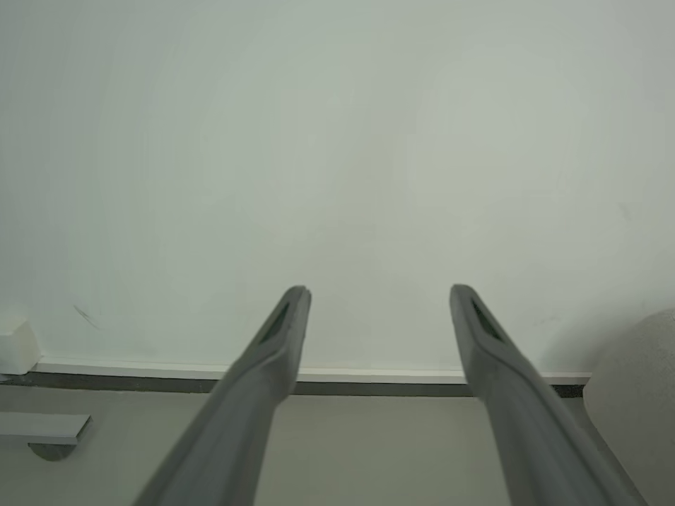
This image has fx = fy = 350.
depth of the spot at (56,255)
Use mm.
581 mm
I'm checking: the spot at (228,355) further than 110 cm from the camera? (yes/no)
no
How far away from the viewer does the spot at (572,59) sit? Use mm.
440 mm
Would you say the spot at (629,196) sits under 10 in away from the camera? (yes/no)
no
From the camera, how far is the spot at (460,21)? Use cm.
42.8 cm
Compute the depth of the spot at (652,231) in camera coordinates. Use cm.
54.6 cm
